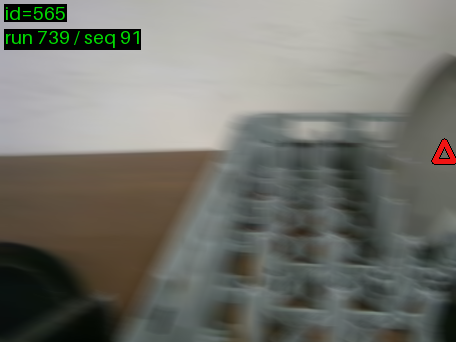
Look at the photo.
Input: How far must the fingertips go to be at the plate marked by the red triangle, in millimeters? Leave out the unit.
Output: 289
